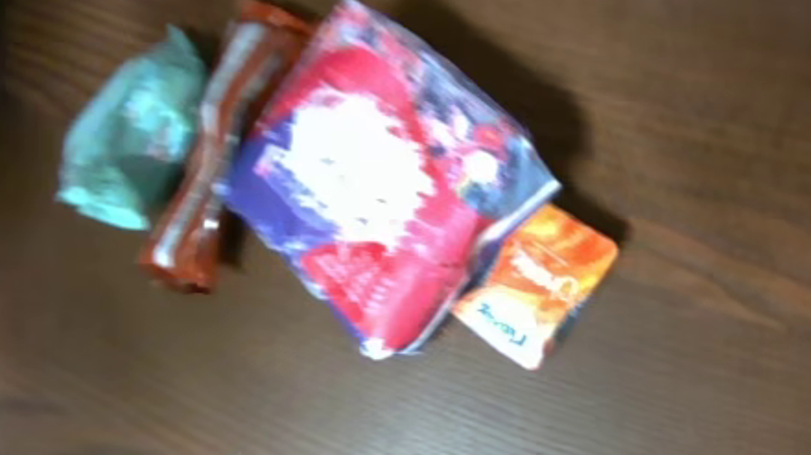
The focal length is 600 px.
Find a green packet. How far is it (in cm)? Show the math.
Location: (131, 133)
Opposite edges: (89, 215), (189, 43)
Size in the image = sqrt((189 - 89)**2 + (215 - 43)**2) = 199 px
Physical size ~ 11.6 cm
Distance from the camera = focal length * physical size / size in the image = 600 * 11.6 / 199 = 35.0 cm
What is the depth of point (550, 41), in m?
0.314
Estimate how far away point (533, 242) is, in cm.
28.2
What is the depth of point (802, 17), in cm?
28.7
